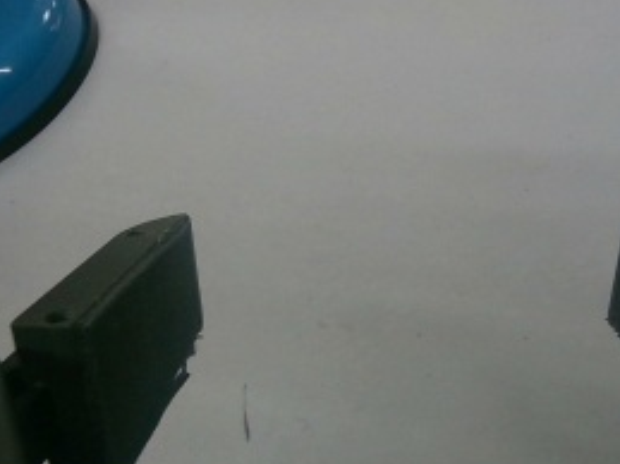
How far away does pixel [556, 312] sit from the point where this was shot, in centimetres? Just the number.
13.4

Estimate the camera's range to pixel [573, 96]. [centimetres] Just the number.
17.0

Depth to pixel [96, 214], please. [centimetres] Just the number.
19.5

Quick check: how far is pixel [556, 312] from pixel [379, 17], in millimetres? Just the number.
143

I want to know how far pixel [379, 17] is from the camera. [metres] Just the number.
0.216

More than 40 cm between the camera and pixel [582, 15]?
No.

